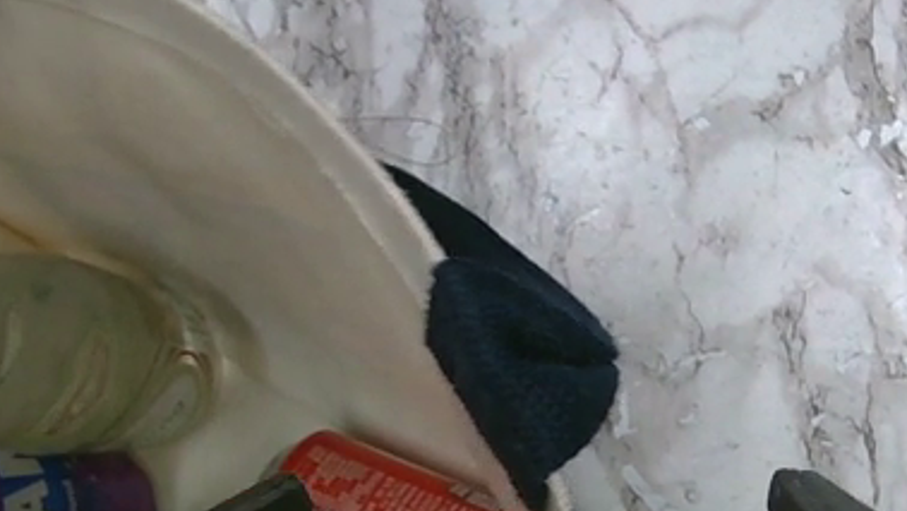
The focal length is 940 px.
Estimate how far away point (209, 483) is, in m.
0.392
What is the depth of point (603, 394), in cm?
14.1
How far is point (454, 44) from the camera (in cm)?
41.7
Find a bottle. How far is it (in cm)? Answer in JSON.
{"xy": [44, 353], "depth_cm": 28.8}
